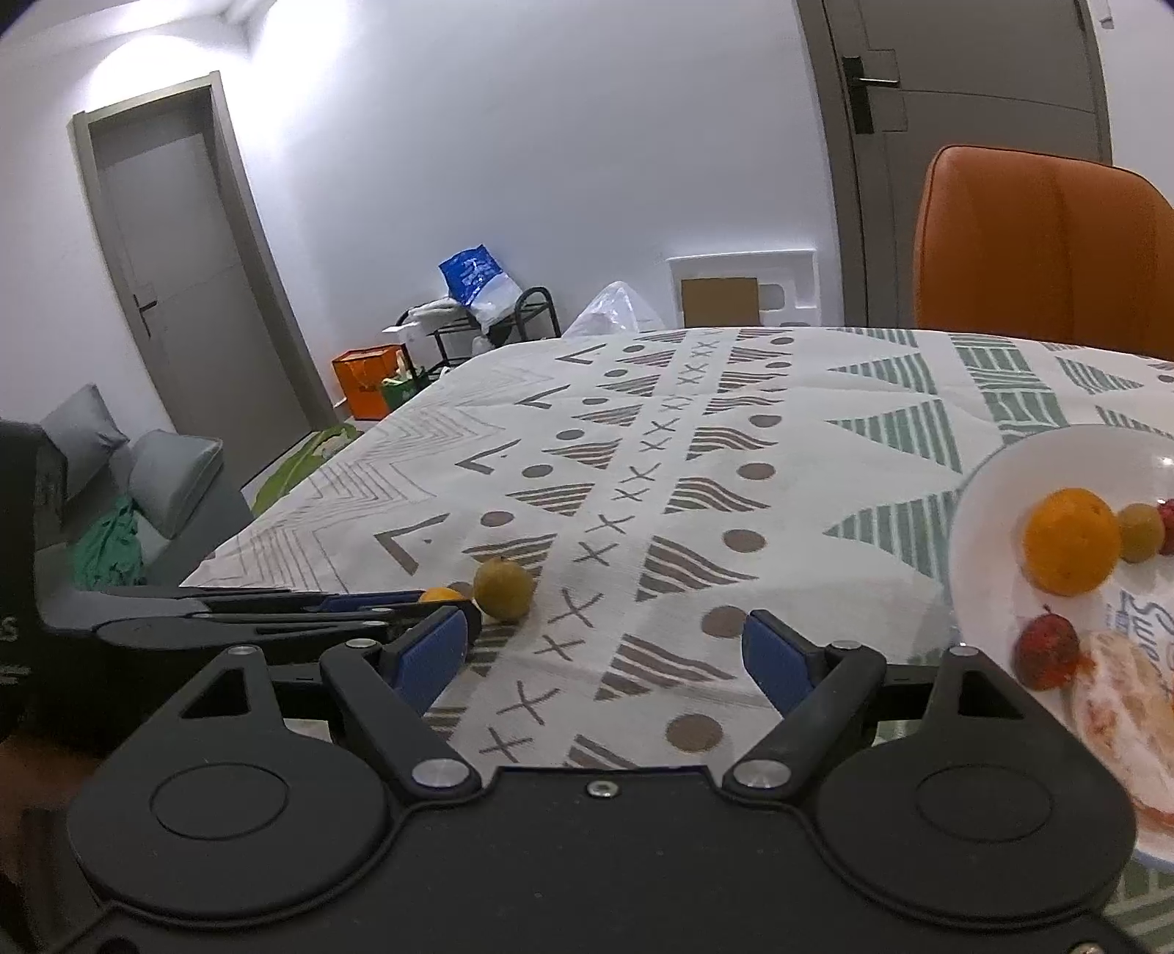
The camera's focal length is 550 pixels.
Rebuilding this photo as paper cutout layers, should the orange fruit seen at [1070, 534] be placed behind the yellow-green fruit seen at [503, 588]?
no
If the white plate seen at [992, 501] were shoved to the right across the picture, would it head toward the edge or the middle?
the edge
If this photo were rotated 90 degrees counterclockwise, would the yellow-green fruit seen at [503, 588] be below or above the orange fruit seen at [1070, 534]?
below
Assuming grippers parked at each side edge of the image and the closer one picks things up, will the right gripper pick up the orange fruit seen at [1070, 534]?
yes
